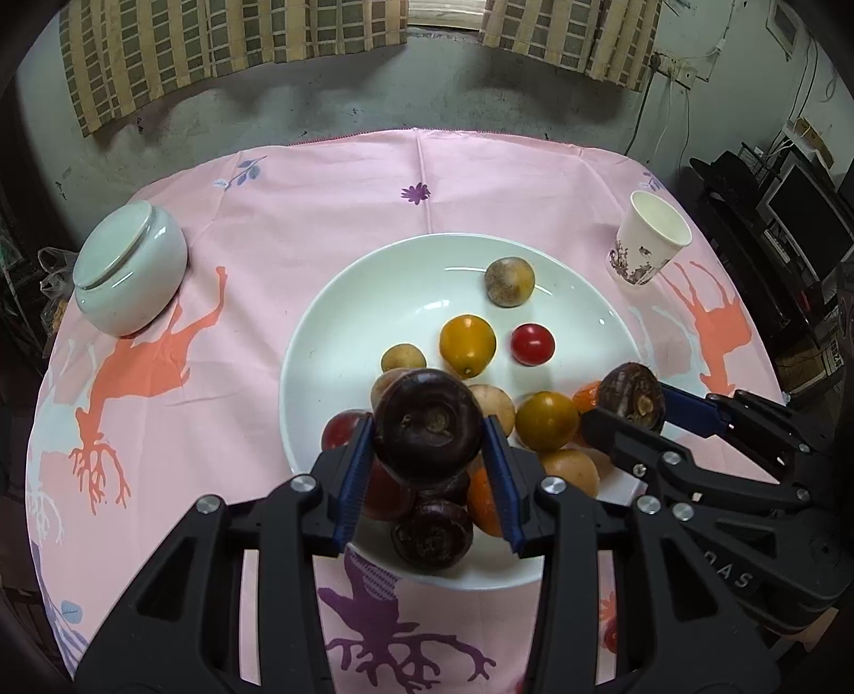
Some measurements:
Operator: If the paper cup were shoved straight toward the brown round fruit at 509,281, which way would it slide in the camera's view, left or right?
Robot: left
Operator: Would rotating the camera to the left push the paper cup further from the centre of view?
Robot: yes
